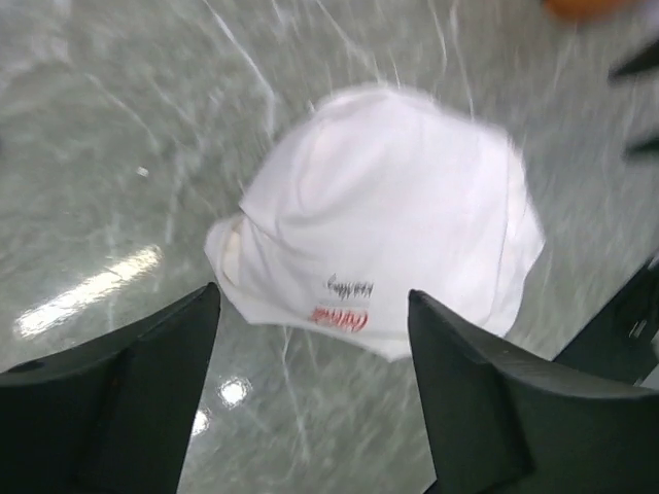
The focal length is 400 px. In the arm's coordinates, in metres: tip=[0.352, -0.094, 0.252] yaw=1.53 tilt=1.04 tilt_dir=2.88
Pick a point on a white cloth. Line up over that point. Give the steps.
White cloth: pixel (389, 196)
Going straight down, the gripper lands at: (233, 296)
Error right in the image ~ 0.137 m
Error up in the image ~ 0.098 m
Image right, in the arm's axes = (cos(yaw), sin(yaw)) = (cos(1.53), sin(1.53)) = (0.041, 0.999)
Image up, in the arm's axes = (-sin(yaw), cos(yaw)) = (-0.999, 0.041)
Move = error right * image right + error up * image up = 0.137 * (0.041, 0.999) + 0.098 * (-0.999, 0.041) = (-0.092, 0.141) m
New position = tip + move = (0.352, -0.094) + (-0.092, 0.141) = (0.260, 0.047) m
Length of the move = sqrt((-0.092)**2 + 0.141**2) = 0.168 m
Lined up before moving (within 0.02 m)? 0.168 >= 0.02, so no
